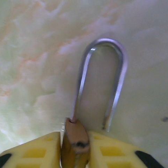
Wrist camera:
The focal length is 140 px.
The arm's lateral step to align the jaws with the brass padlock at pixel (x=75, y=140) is 0.001 meters right.
